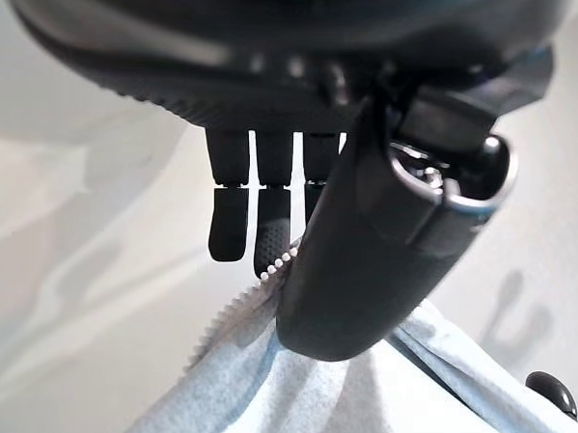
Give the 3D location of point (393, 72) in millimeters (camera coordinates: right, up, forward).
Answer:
(18, 25, 51)

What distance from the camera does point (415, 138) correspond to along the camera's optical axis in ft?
0.17

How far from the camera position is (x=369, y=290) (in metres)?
0.07

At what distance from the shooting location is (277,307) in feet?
0.32

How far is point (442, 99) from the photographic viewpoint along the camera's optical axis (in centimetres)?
4.7

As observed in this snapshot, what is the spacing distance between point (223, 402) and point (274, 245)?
67 mm

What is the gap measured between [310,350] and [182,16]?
0.09 m

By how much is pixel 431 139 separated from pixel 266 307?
72 millimetres

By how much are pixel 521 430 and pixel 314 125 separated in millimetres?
144

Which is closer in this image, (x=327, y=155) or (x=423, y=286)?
(x=423, y=286)

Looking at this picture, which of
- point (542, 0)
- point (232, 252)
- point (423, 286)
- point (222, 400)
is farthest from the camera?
point (232, 252)

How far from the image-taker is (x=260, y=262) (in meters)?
0.14

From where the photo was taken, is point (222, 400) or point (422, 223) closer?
point (422, 223)

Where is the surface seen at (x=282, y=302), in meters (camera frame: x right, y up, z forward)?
(-0.002, -0.027, 0.092)

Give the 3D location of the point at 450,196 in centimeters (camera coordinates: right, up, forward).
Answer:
(2.7, 0.3, 4.7)

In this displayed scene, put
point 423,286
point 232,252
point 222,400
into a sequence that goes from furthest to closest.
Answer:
point 232,252 > point 222,400 > point 423,286

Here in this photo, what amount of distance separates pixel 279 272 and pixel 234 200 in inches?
2.13

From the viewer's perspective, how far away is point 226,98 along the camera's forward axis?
0.06 m

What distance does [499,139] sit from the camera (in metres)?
0.05

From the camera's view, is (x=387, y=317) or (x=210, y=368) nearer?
(x=387, y=317)

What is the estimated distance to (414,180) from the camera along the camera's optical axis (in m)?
0.05

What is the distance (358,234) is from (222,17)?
45 millimetres

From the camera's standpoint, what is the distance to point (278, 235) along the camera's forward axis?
0.471 ft
